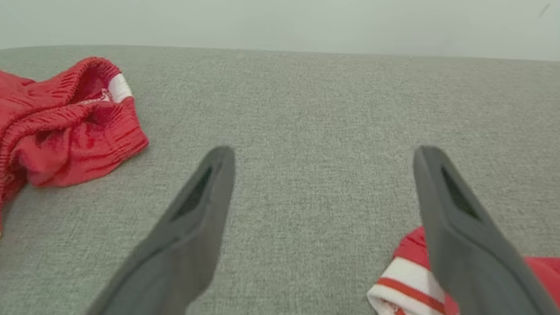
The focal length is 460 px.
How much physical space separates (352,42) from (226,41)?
5.93 inches

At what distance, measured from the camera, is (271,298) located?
0.176 m

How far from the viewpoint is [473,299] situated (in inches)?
2.82

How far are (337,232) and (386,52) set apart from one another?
0.384m

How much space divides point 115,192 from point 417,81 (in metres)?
0.215

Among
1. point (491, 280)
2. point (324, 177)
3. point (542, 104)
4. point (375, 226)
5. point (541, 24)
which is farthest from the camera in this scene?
point (541, 24)

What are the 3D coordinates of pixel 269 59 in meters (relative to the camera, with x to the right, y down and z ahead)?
(-0.008, -0.078, 0.352)

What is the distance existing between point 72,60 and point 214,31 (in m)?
0.200

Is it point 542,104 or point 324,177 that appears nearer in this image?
point 324,177

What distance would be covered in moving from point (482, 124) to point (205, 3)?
0.355 meters

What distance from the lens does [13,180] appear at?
0.712ft

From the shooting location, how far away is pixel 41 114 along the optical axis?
0.228 m

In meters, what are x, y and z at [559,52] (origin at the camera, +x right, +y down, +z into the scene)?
(0.348, -0.130, 0.526)

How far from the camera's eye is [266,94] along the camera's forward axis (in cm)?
30.0

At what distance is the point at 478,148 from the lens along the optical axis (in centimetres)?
24.6

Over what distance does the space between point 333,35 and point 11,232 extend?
405 mm

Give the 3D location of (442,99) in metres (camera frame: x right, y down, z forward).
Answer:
(0.108, -0.038, 0.293)

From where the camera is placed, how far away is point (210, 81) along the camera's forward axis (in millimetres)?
318

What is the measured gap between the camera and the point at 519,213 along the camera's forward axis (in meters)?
0.206

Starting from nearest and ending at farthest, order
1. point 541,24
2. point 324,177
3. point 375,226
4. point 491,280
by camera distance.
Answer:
point 491,280 → point 375,226 → point 324,177 → point 541,24

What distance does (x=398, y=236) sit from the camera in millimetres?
197

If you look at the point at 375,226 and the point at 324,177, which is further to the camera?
the point at 324,177
